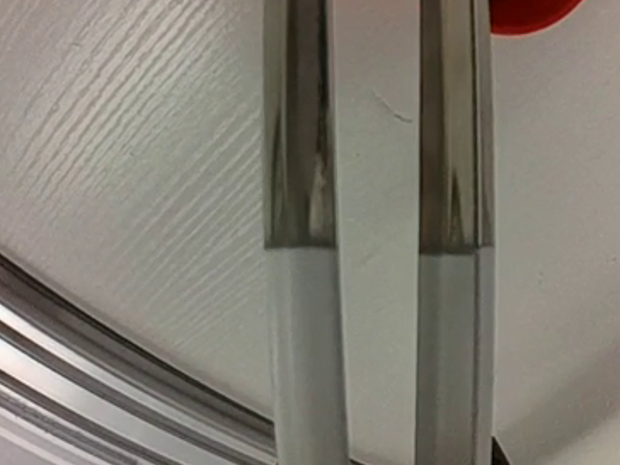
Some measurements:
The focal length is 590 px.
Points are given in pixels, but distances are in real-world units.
Question: How far are point (80, 225) and point (118, 399) from each other? Roughly is fine. Tell me briefly.
Answer: Around 4 inches.

Question: Depth order question: does point (309, 114) come after point (346, 50) going away from the camera?
Answer: no

Question: Depth check: which is nearer the camera, point (118, 399) or point (251, 68)? Answer in a sentence.
Answer: It's point (251, 68).

Question: please estimate depth for point (246, 343)
Roughly is fine. Tell me briefly.
Answer: 10 inches, roughly.

Question: Which one is farther, camera-wise: point (80, 225) or point (195, 84)? Answer in a sentence.
Answer: That's point (80, 225).

Question: need distance point (246, 343) to point (309, 114)
Roughly is fine. Answer in a sentence.
Answer: My estimate is 8 inches.

Question: Quick check: how far is point (346, 50) from point (195, 84)? Roughly is fine. Answer in a sentence.
Answer: The distance is about 2 inches.

